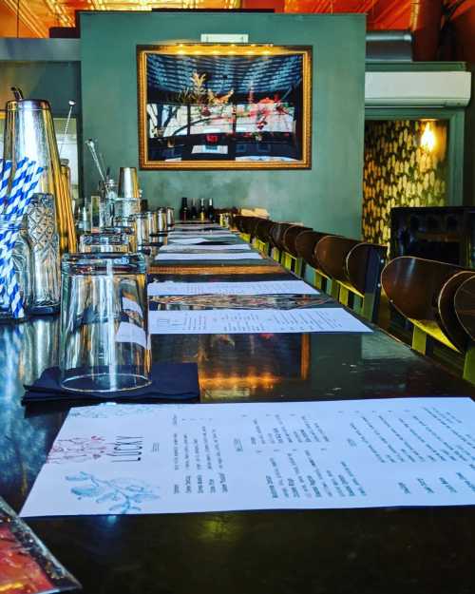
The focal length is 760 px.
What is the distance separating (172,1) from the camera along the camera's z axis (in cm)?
1099

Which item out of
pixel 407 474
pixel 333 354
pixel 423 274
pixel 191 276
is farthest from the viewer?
pixel 191 276

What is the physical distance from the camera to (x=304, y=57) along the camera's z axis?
6.75m

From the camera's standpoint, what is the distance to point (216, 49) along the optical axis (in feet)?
21.9

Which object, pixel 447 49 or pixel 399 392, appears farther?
pixel 447 49

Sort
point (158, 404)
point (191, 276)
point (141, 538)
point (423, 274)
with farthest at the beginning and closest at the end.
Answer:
point (191, 276), point (423, 274), point (158, 404), point (141, 538)

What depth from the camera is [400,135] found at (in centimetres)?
1088

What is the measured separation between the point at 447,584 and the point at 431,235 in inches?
185

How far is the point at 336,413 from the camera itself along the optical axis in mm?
667

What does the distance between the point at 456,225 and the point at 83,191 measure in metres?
3.52

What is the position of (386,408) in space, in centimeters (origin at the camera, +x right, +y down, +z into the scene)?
(13, 10, 69)

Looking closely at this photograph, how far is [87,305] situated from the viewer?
0.81m

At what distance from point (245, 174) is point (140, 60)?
135cm

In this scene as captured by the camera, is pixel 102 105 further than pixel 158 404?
Yes

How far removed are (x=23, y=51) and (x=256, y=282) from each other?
5.95m

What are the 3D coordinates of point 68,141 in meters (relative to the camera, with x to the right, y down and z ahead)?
(-1.62, -1.49, 7.32)

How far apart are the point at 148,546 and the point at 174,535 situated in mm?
19

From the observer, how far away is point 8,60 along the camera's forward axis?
22.7ft

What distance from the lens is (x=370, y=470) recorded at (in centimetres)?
51

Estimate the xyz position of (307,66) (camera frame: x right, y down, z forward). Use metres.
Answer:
(0.62, -2.04, 6.76)

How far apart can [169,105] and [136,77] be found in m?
0.37

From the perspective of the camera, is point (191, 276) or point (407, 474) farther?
point (191, 276)

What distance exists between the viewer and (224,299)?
1.46 metres
